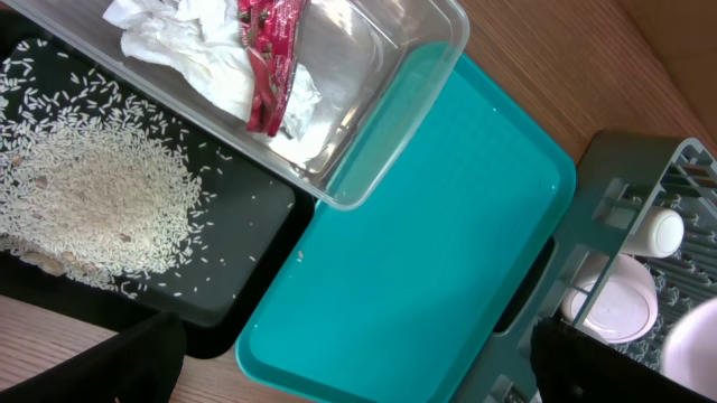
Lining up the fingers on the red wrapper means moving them 7.3 cm left and 7.9 cm up.
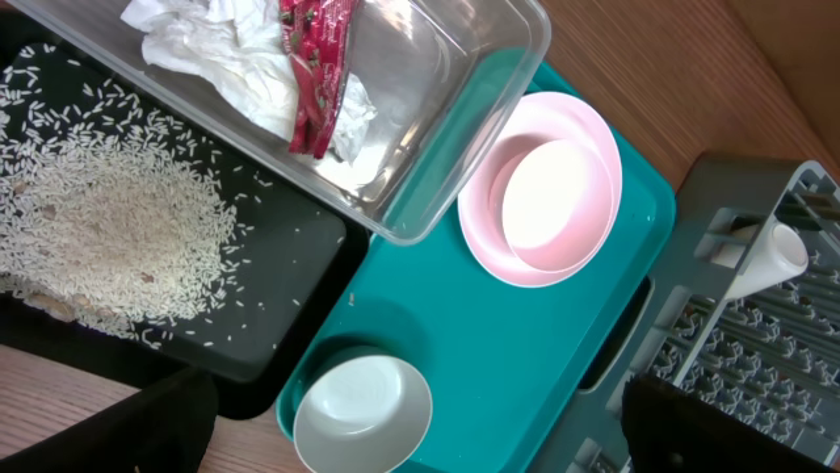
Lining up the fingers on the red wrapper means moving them 7.3 cm left and 7.9 cm up.
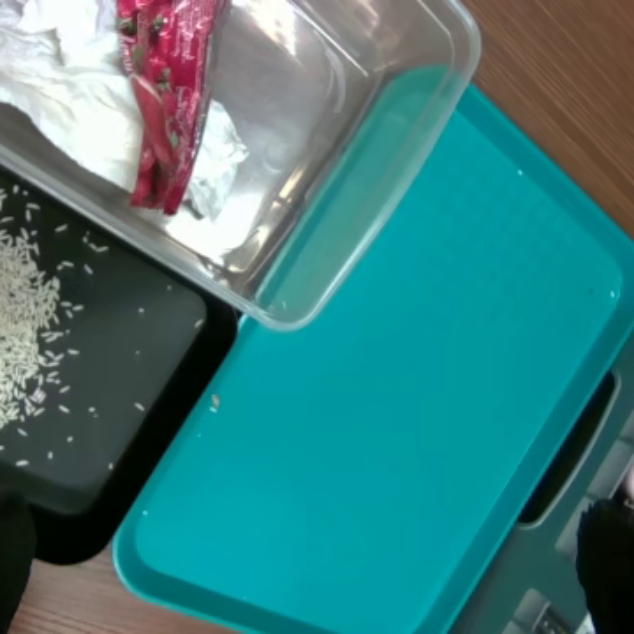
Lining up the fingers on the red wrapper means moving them 7.0 cm left and 7.8 cm up.
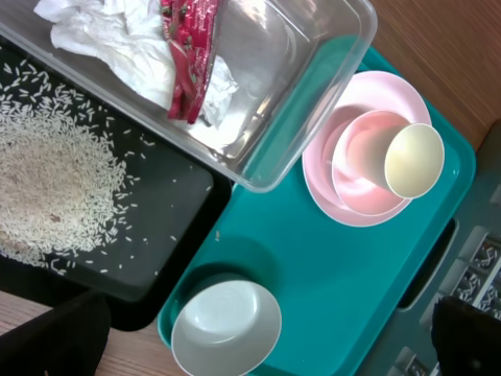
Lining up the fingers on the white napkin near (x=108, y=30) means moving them 13.5 cm left and 6.7 cm up.
